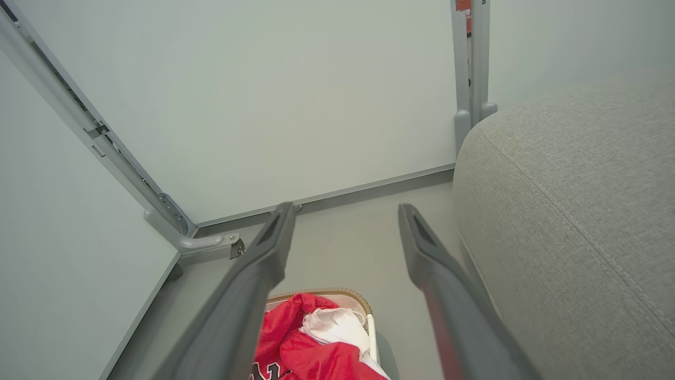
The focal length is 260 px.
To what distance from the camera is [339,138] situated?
0.731 metres

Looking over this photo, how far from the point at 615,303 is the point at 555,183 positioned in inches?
4.98

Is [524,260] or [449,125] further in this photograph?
[449,125]

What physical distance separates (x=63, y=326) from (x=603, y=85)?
105.0 centimetres

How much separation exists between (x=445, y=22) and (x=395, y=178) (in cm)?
41.6

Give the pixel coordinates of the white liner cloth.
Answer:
(333,324)

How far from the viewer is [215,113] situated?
2.296ft

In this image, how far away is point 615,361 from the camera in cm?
18.1

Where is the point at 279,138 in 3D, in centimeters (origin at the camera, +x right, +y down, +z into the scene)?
(-16.4, -14.4, 73.7)

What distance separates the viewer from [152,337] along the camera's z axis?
69.7 centimetres

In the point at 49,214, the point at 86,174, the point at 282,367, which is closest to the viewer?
the point at 282,367

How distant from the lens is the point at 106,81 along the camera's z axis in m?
0.647

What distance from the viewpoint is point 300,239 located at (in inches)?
32.45

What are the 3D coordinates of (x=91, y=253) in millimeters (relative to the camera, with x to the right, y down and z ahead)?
(-577, 151, 586)

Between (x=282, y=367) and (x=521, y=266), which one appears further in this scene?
(x=282, y=367)

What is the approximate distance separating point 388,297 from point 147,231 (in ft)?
2.284

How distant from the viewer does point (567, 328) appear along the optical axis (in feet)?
0.738

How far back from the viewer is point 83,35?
580mm
